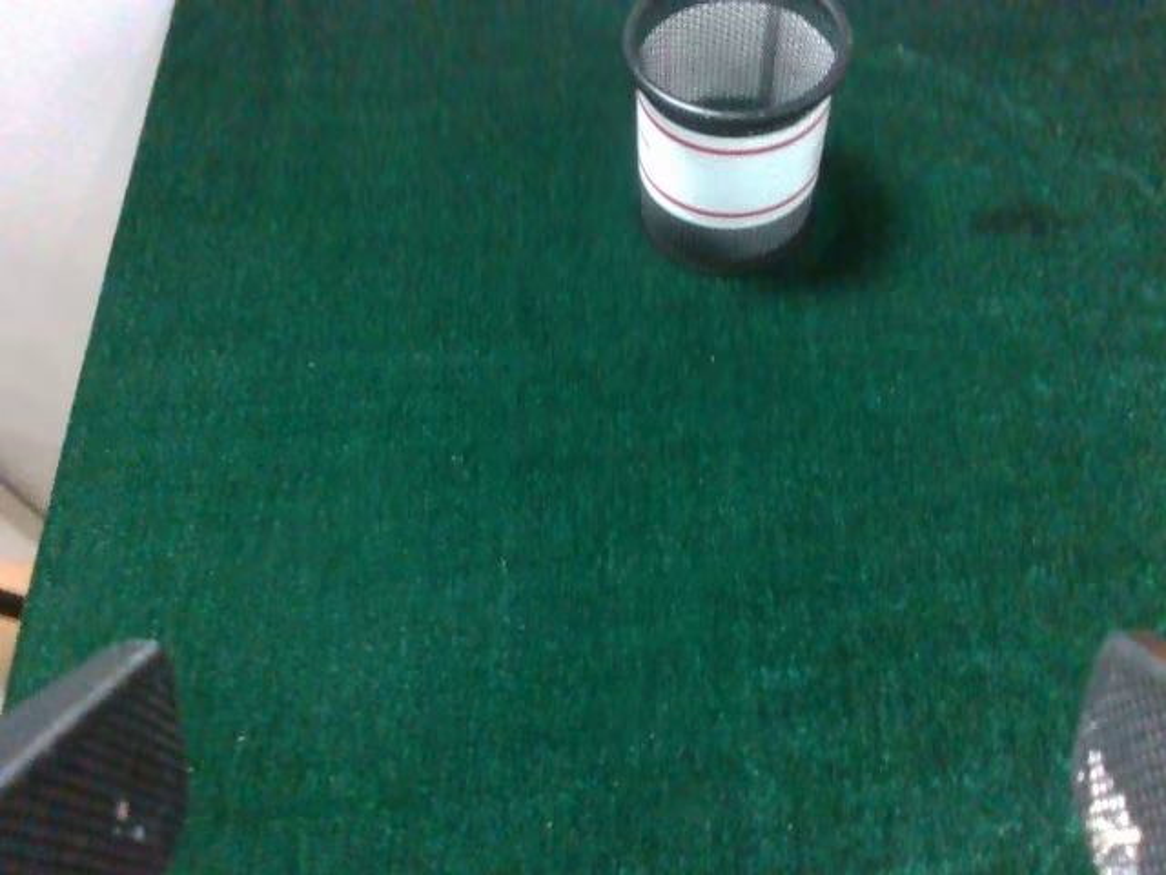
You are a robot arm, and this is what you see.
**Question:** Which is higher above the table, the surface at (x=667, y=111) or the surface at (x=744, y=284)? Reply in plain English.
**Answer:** Of the surface at (x=667, y=111) and the surface at (x=744, y=284), the surface at (x=667, y=111) is higher.

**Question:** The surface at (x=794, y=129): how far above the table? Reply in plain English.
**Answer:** The surface at (x=794, y=129) is 77 millimetres above the table.

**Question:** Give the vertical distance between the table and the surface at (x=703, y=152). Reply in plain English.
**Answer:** Measured up from the table, the surface at (x=703, y=152) is at 68 millimetres.

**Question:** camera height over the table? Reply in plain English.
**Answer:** The lens's height over the table is 402 millimetres.

